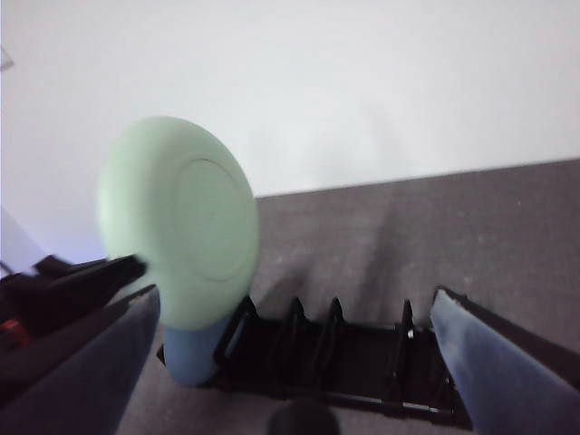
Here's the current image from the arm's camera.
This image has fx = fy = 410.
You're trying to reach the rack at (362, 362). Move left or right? right
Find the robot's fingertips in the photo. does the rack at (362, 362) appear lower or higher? lower
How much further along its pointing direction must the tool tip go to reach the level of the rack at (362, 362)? 31.3 cm
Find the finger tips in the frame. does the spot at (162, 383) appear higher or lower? lower
